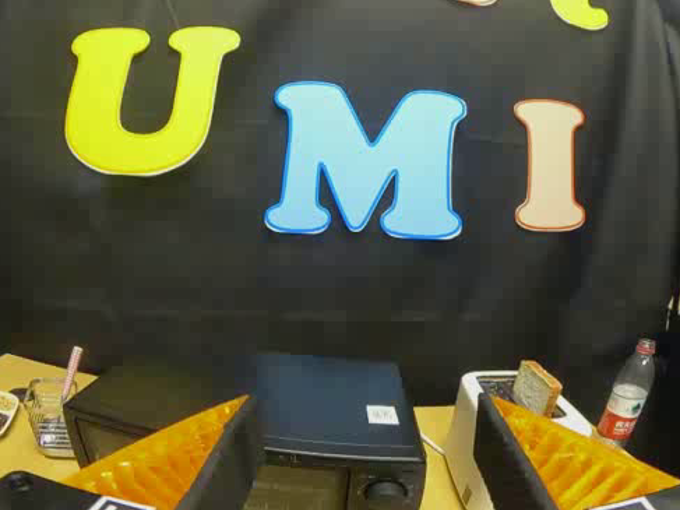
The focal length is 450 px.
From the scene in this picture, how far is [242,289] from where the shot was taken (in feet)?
2.45

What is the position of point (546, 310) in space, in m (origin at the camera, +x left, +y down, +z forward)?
(-0.419, 0.139, 0.849)

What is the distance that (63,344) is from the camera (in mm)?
694

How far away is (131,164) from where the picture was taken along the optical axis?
0.68 m

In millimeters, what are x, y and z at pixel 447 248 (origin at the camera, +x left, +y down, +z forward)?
(-194, -13, 801)

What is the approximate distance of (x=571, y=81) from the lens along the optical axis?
80.1 centimetres

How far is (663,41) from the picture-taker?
2.456 feet

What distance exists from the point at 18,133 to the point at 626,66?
4.222 ft

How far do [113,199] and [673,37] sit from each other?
128.0cm

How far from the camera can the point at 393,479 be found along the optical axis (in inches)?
13.12

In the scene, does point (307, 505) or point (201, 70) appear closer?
point (307, 505)

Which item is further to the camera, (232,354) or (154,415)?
(232,354)

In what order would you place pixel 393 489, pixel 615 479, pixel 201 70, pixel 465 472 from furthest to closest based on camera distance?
pixel 201 70, pixel 465 472, pixel 393 489, pixel 615 479

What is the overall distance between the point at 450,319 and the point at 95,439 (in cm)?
65.0

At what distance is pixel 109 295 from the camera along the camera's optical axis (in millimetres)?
700

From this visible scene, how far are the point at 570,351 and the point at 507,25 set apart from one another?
821 millimetres

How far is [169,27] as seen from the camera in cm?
66.5
